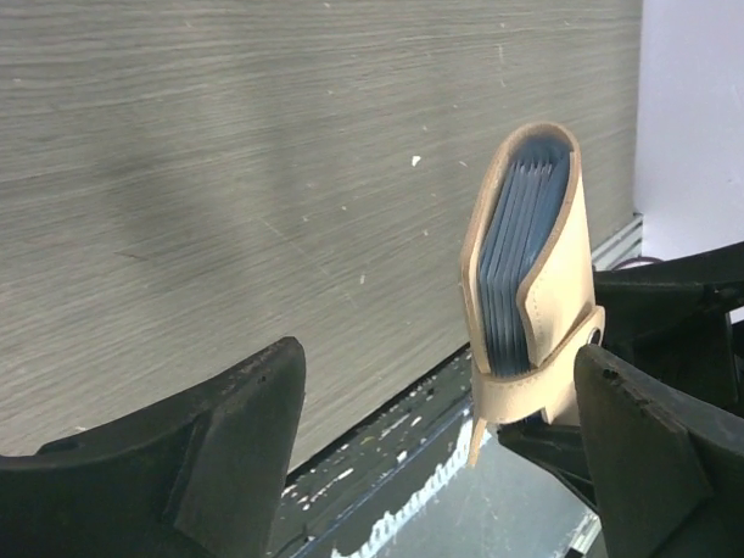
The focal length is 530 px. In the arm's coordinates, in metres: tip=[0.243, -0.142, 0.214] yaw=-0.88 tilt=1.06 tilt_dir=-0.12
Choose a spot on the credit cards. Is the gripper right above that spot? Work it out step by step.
Credit cards: at (522, 247)
Spot straight below the gripper: (133, 263)
Offset right in the picture ≈ 0.009 m
Offset up in the picture ≈ 0.029 m
Picture right, in the arm's axes = (cos(yaw), sin(yaw)) = (cos(-0.88), sin(-0.88)) = (0.637, -0.771)
Picture up, in the arm's axes = (-sin(yaw), cos(yaw)) = (0.771, 0.637)
Move = offset right · picture right + offset up · picture up = 0.009 · (0.637, -0.771) + 0.029 · (0.771, 0.637) = (0.028, 0.012) m
Target = tip + move = (0.243, -0.142) + (0.028, 0.012) = (0.271, -0.130) m
Length of the move = √(0.028² + 0.012²) = 0.030 m
Lined up (within 0.02 m)? 0.030 ≥ 0.02, so no
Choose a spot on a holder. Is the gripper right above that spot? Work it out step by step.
Holder: at (564, 267)
Spot straight below the gripper: (133, 263)
Offset right in the picture ≈ 0.021 m
Offset up in the picture ≈ 0.023 m
Picture right, in the arm's axes = (cos(yaw), sin(yaw)) = (cos(-0.88), sin(-0.88)) = (0.637, -0.771)
Picture up, in the arm's axes = (-sin(yaw), cos(yaw)) = (0.771, 0.637)
Move = offset right · picture right + offset up · picture up = 0.021 · (0.637, -0.771) + 0.023 · (0.771, 0.637) = (0.031, -0.002) m
Target = tip + move = (0.243, -0.142) + (0.031, -0.002) = (0.274, -0.144) m
Length of the move = √(0.031² + (-0.002)²) = 0.031 m
Lined up (within 0.02 m)? 0.031 ≥ 0.02, so no
